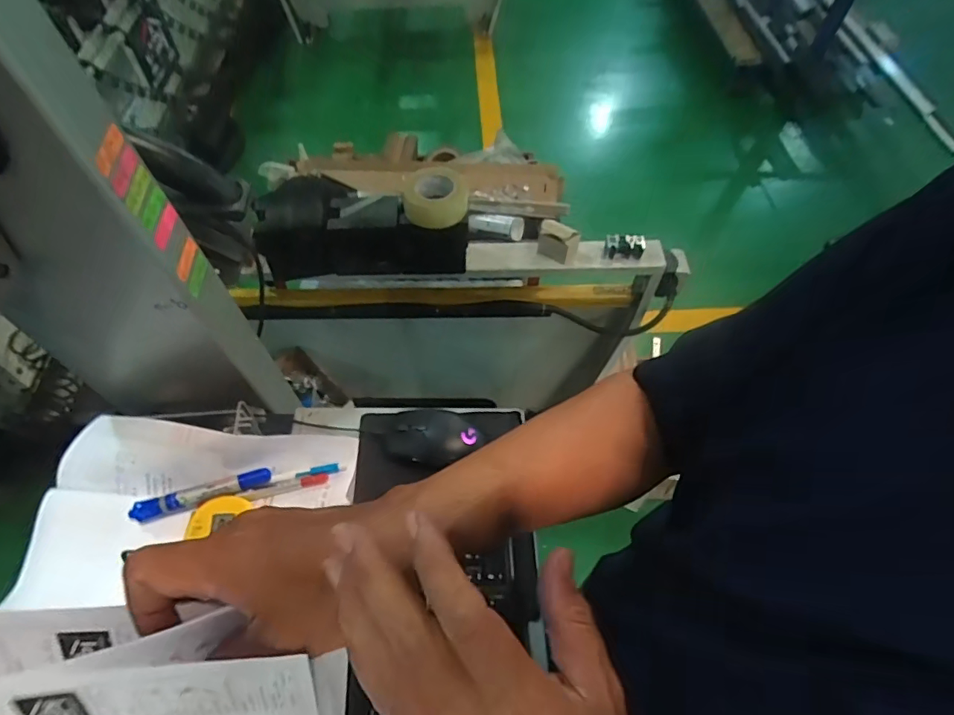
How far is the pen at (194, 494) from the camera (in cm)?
51.9
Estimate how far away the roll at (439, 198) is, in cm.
102.5
